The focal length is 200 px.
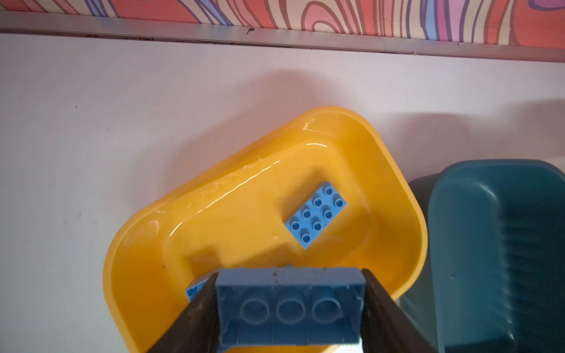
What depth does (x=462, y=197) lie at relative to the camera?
0.245m

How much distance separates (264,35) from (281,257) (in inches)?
10.23

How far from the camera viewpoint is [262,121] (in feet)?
0.760

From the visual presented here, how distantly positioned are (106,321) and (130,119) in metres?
0.196

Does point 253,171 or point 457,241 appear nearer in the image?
point 253,171

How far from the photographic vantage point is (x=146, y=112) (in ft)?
0.722

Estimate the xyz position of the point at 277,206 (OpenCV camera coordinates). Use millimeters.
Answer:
(-8, 34, 220)

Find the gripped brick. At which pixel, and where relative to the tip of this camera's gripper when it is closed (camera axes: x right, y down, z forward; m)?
(290, 308), offset (0.004, 0.003, -0.009)

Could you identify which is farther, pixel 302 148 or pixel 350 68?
pixel 350 68

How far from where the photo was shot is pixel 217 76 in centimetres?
23.2

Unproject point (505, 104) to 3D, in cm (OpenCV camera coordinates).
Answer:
(30.5, -8.9, 27.1)

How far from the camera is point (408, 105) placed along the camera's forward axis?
256mm

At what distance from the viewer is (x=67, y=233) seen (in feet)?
0.660

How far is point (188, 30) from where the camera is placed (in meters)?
0.249

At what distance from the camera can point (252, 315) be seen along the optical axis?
83 millimetres

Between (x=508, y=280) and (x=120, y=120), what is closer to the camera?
(x=120, y=120)

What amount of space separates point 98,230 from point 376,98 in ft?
1.135

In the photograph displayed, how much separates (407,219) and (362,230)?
56 mm
